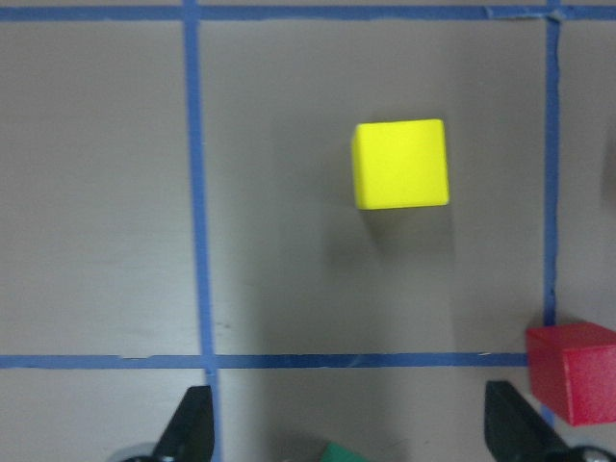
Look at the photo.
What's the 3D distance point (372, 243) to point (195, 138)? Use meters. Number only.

0.142

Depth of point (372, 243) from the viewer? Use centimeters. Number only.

31.2

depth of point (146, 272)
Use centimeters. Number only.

31.3

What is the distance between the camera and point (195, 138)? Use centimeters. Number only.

30.7

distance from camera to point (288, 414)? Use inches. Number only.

12.6

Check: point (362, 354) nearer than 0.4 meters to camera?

Yep

